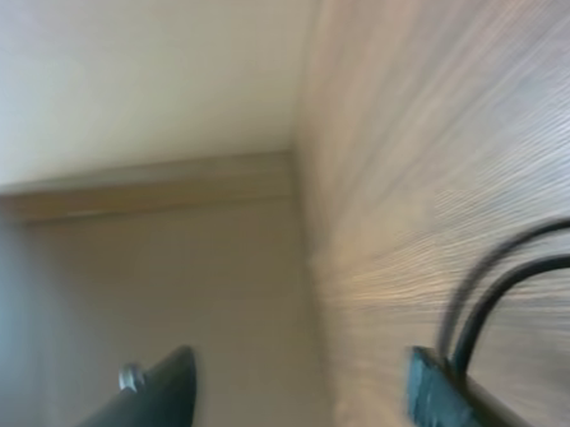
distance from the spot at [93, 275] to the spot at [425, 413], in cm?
97.8
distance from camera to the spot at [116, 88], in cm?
66.7
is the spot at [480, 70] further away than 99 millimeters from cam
Yep
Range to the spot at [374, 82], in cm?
38.5
